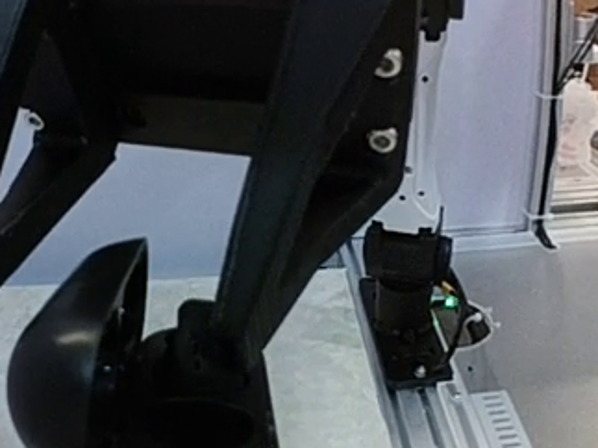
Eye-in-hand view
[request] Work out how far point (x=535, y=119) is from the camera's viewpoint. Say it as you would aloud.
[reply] thirty-two inches
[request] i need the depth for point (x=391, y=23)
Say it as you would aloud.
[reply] four inches
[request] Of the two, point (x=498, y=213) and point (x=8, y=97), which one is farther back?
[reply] point (x=498, y=213)
